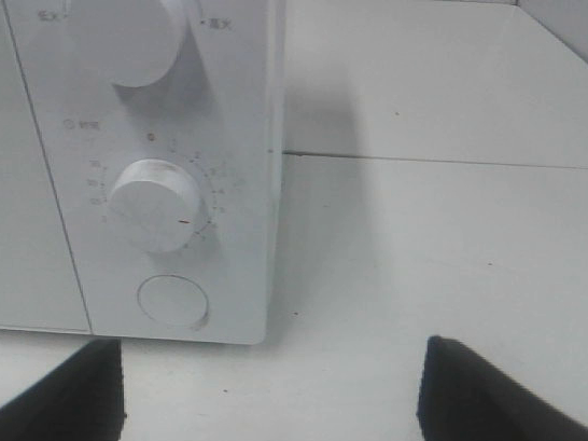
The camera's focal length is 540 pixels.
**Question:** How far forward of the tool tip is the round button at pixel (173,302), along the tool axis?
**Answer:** about 14.2 centimetres

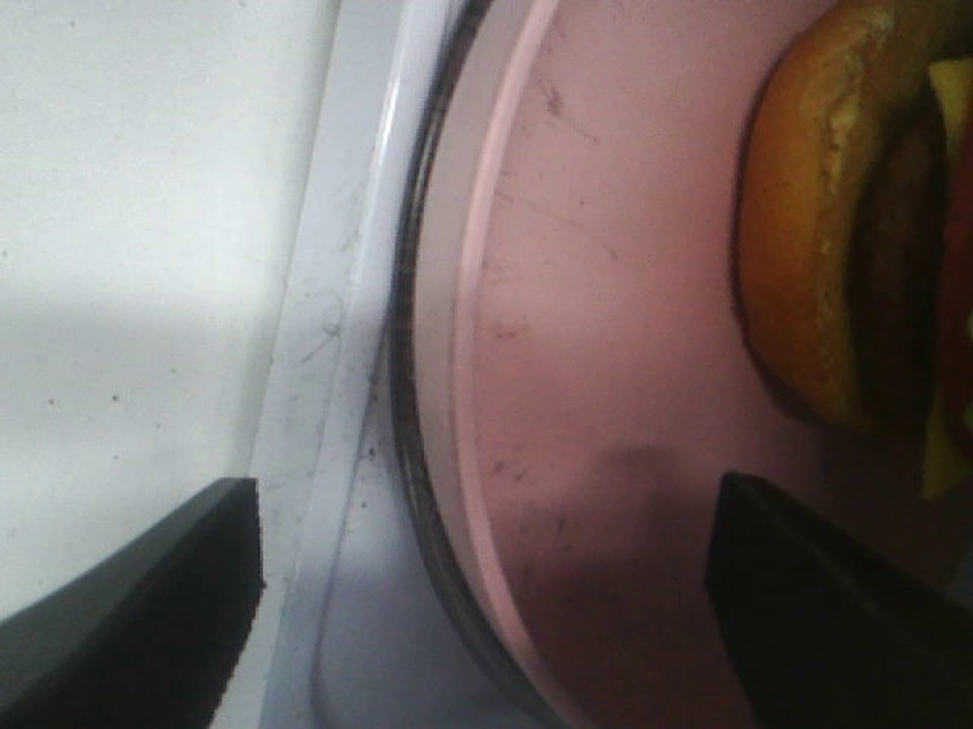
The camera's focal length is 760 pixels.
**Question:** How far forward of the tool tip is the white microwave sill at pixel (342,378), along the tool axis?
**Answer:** about 1.9 centimetres

